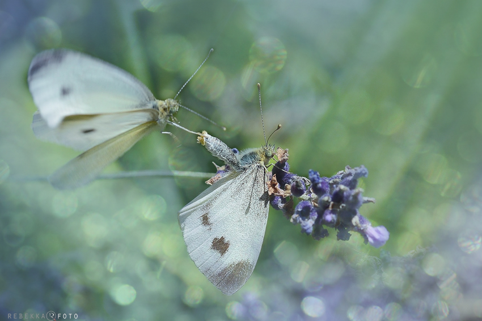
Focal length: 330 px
Question: How far does the lavender flower spike seen at 325,203 lie from the point of view of this shot, in meters? Just the number.
Answer: 0.062

Question: I want to know how far pixel 250,159 is from the camera. I need it in meters. Just the number.
Answer: 0.078

Question: Distance of pixel 250,159 relative to the lavender flower spike seen at 325,203, in meters? Just the number.
Answer: 0.023

Question: How far does the camera sit from pixel 220,211, in meters? Just the number.
Answer: 0.078

Question: What depth would a depth sensor at the camera report for pixel 257,164, in meters? Just the number.
Answer: 0.078

